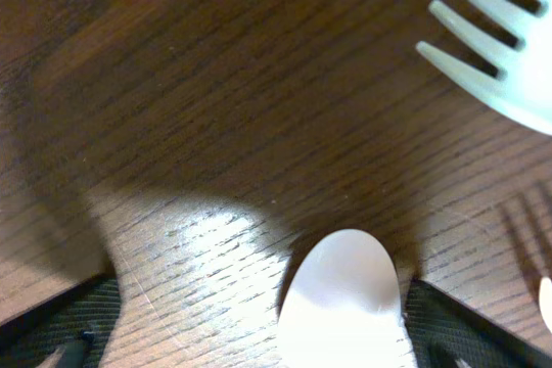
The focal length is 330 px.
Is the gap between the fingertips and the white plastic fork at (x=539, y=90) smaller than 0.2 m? yes
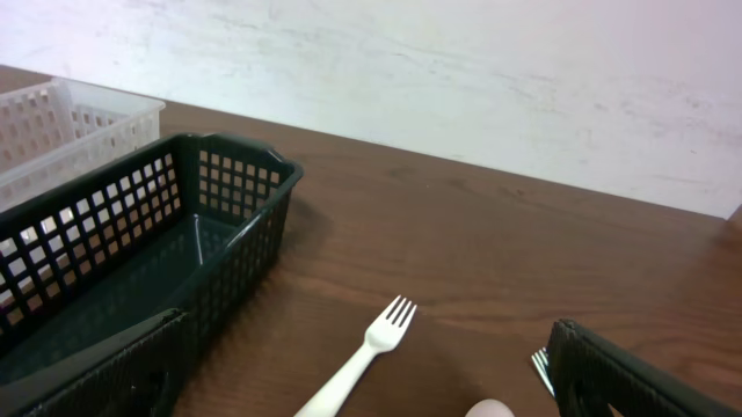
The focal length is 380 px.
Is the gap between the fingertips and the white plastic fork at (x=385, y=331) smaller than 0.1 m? no
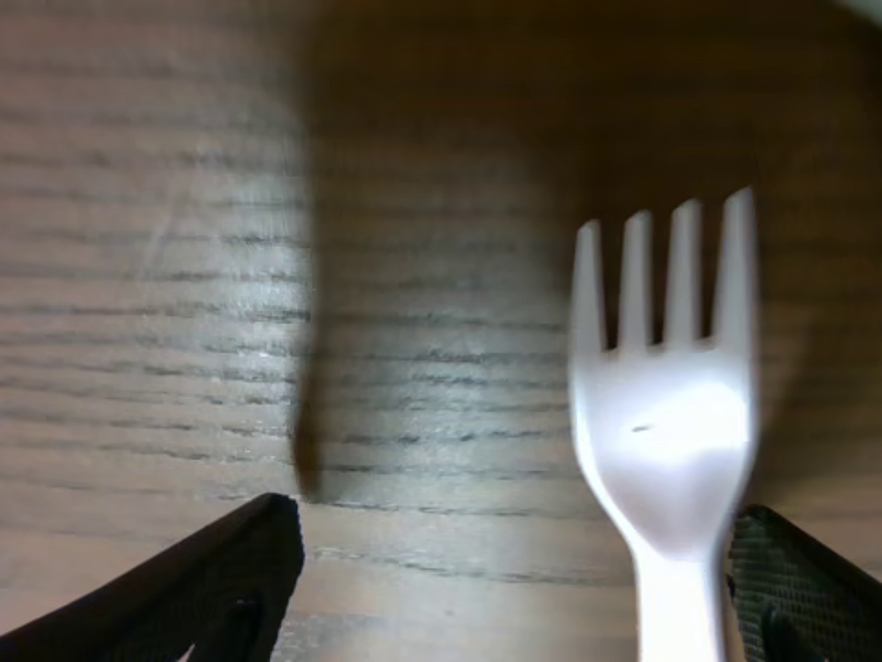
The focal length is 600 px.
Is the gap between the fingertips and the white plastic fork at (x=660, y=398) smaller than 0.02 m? no
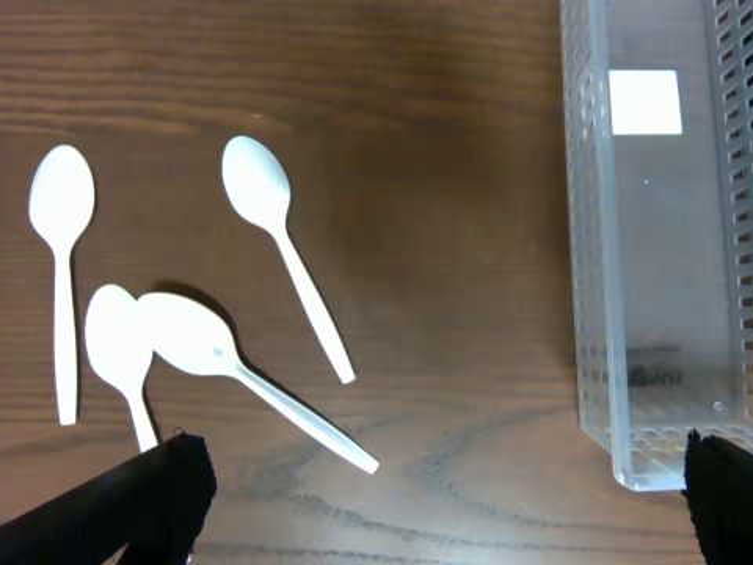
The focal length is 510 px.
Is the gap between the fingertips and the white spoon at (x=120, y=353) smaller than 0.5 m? yes
